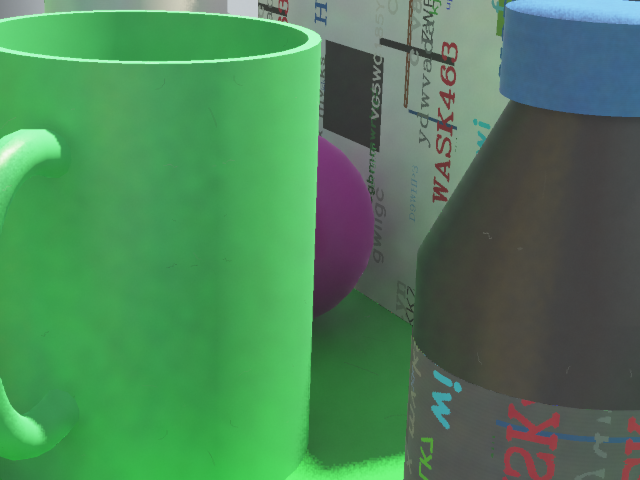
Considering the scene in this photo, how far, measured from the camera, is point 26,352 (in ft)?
0.942

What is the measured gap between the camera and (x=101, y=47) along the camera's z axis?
0.336 metres

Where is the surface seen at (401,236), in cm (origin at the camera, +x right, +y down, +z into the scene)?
(2.7, -0.1, 41.3)

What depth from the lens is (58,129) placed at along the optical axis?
10.45 inches

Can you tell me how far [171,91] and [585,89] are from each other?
11.3cm

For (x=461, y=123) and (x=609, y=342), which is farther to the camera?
(x=461, y=123)

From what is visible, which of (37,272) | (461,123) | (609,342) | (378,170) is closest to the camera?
(609,342)

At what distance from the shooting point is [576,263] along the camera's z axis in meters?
0.174

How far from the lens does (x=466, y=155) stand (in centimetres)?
37.4

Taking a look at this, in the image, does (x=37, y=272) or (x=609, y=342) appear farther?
(x=37, y=272)

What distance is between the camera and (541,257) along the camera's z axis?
17.5 cm

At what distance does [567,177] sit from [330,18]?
0.273 metres

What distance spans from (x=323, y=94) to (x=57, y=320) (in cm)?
19.4

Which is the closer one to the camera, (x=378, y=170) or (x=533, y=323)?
(x=533, y=323)

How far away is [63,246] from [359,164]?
0.176 m

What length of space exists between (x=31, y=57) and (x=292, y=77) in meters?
0.058

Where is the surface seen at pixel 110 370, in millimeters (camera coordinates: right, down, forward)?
(-48, 30, 280)

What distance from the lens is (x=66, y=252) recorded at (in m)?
0.274

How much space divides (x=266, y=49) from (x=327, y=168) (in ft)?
0.213

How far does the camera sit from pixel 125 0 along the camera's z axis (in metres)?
0.412

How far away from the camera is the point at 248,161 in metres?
0.275

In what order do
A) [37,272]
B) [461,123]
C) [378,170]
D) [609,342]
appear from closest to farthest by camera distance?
1. [609,342]
2. [37,272]
3. [461,123]
4. [378,170]

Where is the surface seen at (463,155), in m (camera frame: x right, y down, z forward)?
(0.044, -0.026, 0.376)
